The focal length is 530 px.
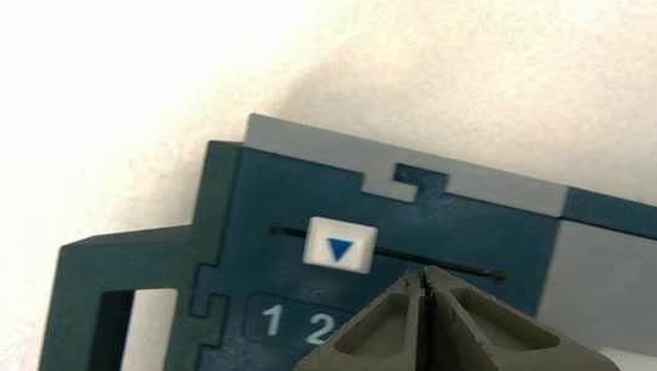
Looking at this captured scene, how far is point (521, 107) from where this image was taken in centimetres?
24.2

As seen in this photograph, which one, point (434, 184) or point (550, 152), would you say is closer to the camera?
point (434, 184)

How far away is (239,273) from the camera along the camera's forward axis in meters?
0.164

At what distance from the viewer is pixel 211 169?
0.538 ft

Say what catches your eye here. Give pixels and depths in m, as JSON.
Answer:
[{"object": "top slider", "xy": [337, 247], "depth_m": 0.157}]

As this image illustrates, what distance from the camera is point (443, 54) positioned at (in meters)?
0.244

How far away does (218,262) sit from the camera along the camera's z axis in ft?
0.539

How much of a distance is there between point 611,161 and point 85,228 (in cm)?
24.9

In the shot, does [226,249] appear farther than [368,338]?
Yes

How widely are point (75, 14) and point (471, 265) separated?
209 mm

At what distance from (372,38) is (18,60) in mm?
160

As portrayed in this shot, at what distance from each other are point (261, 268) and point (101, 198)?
127 millimetres

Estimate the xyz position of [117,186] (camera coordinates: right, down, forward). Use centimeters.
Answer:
(-9.6, 0.1, 25.6)

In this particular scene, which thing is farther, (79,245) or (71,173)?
(71,173)

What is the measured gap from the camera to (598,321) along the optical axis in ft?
0.521

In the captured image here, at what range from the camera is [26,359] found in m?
0.263

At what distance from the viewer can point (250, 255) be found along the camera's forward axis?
163 mm

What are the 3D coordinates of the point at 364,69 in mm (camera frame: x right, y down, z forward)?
(17, -54, 246)
